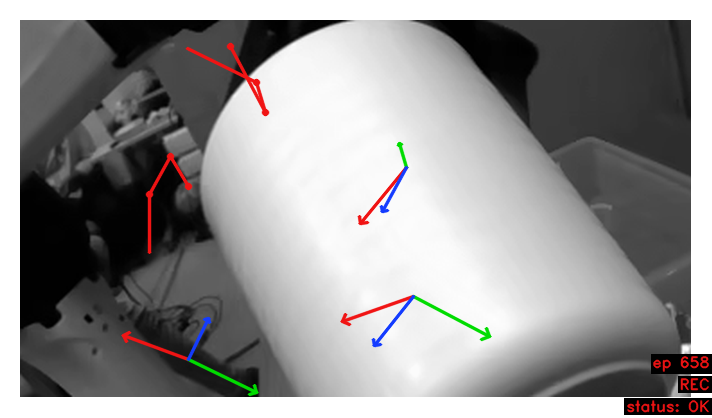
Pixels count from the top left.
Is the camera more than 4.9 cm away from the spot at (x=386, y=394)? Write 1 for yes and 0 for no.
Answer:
1
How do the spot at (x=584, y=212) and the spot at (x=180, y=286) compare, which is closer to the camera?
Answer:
It looks like the spot at (x=584, y=212) is nearer.
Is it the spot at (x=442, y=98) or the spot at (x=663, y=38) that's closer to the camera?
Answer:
The nearer one is the spot at (x=442, y=98).
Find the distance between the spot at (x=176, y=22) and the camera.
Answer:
About 24.6 cm.
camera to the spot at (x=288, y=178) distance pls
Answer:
Approximately 10.0 cm.
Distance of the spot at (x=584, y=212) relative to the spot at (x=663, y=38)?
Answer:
approx 106.8 cm
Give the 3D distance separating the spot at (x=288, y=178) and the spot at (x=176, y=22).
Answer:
~17.5 cm
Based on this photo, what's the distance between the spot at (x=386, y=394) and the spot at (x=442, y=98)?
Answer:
Somewhere around 5.3 cm.
